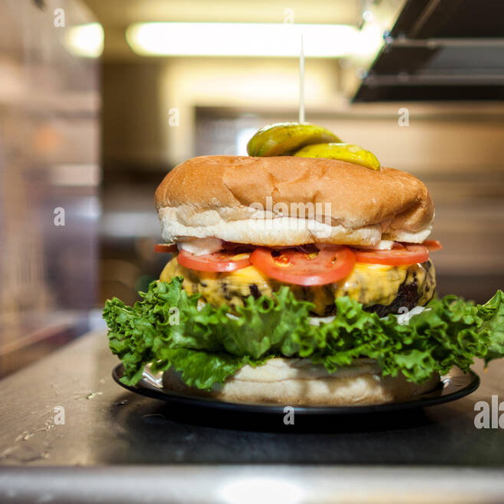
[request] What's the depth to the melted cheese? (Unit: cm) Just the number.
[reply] 30.6
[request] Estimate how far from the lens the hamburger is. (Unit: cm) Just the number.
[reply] 30.0
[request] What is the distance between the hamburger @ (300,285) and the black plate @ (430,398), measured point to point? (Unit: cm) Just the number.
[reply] 7.0
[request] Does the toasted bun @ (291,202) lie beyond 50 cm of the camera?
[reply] nope
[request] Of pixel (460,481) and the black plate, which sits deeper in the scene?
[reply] black plate
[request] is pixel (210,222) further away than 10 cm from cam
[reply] yep
